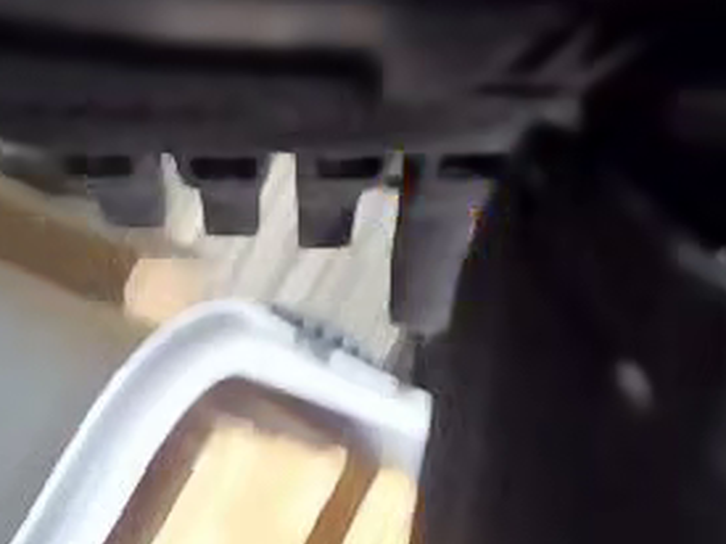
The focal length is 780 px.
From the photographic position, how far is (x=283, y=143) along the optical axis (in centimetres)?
7.4

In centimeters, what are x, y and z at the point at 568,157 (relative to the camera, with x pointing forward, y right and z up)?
(5.5, 1.4, 0.8)

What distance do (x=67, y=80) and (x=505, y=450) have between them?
0.041 metres

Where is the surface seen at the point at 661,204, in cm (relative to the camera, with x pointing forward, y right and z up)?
(4.9, 1.8, 0.4)

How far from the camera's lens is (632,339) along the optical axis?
49 mm

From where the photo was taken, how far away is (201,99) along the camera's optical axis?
0.201 feet

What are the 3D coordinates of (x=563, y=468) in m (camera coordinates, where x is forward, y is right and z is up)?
(0.052, 0.013, -0.013)

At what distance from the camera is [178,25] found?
0.167 feet

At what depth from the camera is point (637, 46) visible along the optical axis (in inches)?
2.17

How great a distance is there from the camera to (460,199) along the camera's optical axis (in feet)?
0.332

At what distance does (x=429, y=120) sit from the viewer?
2.57 inches

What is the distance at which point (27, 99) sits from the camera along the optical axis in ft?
0.192

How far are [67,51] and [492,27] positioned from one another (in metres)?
0.029

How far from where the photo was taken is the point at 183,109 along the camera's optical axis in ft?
0.208

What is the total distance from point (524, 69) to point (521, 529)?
0.032 m
